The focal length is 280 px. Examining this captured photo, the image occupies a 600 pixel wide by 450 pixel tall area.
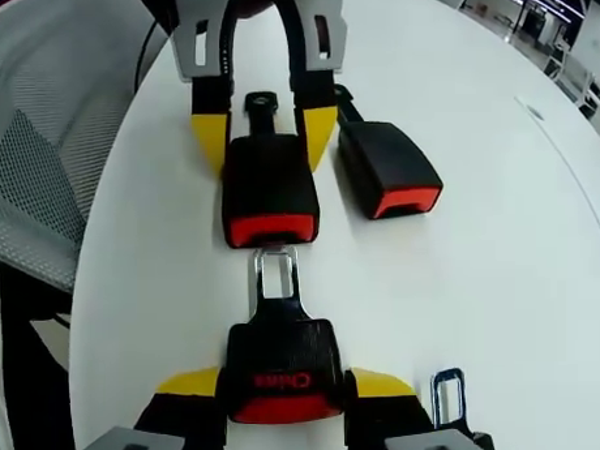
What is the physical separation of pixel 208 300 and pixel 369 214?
0.109 m

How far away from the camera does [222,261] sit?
151 millimetres

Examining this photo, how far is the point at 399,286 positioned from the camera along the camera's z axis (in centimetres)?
15.4

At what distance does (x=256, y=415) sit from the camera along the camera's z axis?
93 millimetres

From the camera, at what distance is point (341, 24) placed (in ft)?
0.433

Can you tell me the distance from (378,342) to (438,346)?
0.130ft

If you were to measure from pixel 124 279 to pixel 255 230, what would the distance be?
0.279 feet

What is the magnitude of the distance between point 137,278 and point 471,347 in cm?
20.8

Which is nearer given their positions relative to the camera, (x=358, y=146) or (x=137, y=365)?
(x=137, y=365)

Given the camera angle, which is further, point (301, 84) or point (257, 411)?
point (301, 84)

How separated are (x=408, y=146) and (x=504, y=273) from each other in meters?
0.119

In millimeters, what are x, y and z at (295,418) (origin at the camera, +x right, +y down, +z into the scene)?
(0, 79, 94)

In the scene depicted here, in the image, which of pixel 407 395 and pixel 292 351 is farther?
pixel 292 351

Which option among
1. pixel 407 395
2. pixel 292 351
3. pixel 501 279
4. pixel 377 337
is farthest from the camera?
pixel 501 279

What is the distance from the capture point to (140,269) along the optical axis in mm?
143

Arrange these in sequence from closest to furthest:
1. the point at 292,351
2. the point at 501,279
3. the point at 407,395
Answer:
the point at 407,395
the point at 292,351
the point at 501,279

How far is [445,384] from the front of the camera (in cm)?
12.3

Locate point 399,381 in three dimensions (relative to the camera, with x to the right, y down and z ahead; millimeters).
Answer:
(40, 59, 89)

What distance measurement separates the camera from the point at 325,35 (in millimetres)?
137

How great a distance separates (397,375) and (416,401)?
0.055 meters

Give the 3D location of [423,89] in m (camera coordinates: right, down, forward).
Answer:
(0.152, -0.167, 0.285)

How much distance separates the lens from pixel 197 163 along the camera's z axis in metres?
0.191

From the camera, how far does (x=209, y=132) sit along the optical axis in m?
0.151
